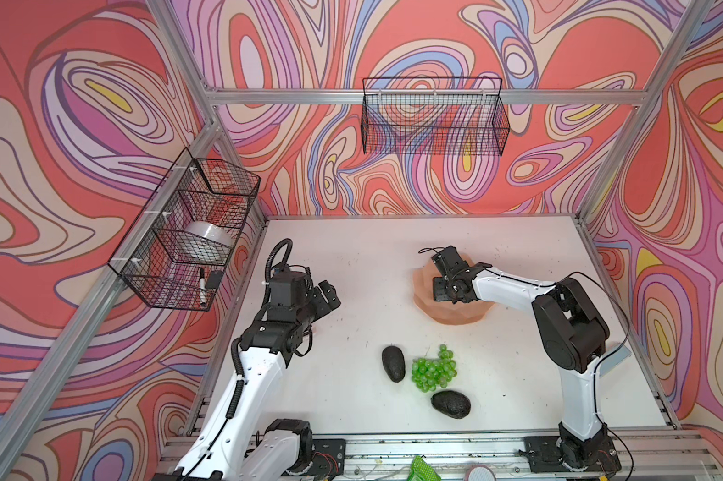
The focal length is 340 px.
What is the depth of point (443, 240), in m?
1.162
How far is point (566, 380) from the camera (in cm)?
60.4
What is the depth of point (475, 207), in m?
1.257
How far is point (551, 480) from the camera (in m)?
0.730
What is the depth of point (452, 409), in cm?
77.0
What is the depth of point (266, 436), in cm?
62.0
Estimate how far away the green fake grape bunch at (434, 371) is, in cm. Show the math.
Physical size ≈ 11.4 cm
Edge pixels: (414, 382), (453, 360)
Apparent size = √((453 − 414)² + (382 − 360)²) = 45 px
Depth = focal length × physical size ÷ apparent size = 340 × 11.4 ÷ 45 = 86.1 cm
